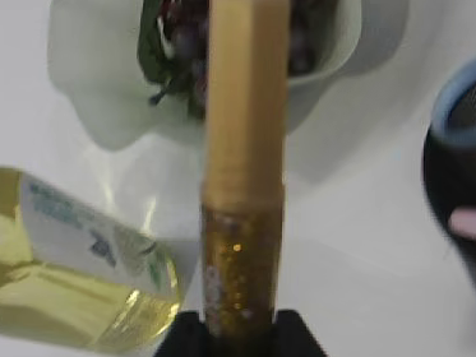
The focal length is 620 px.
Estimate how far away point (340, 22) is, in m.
0.324
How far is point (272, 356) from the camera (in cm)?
10.1
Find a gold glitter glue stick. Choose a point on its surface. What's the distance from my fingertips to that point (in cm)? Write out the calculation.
Where the fingertips would meet: at (234, 328), depth ≈ 12.1 cm
Gold glitter glue stick: at (244, 193), depth ≈ 9.3 cm
Forward = object depth − fingertip depth = 9.3 − 12.1 = -2.8 cm
Right of the fingertips ≈ 0.2 cm
Down from the fingertips ≈ -2.6 cm
Straight-line distance = √(forward² + right² + down²) = √((-2.8)² + 0.2² + (-2.6)²) = 3.8 cm
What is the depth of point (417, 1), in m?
0.352
